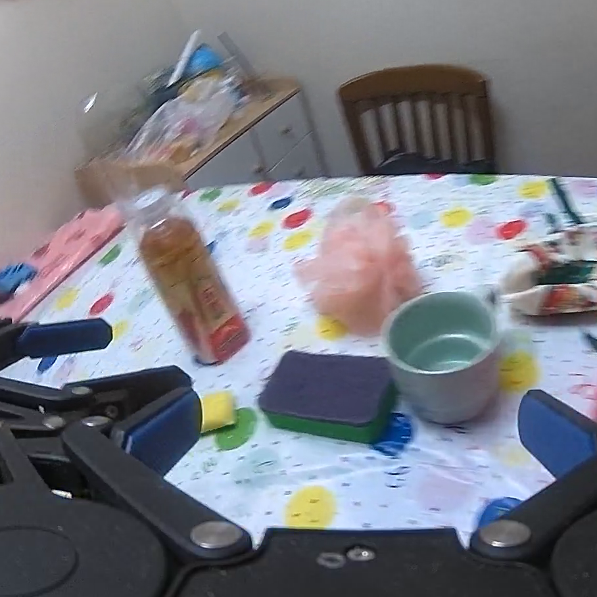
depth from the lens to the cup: 385 mm
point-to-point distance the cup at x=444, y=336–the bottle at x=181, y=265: 237 mm
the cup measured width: 73 mm
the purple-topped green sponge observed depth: 370 mm
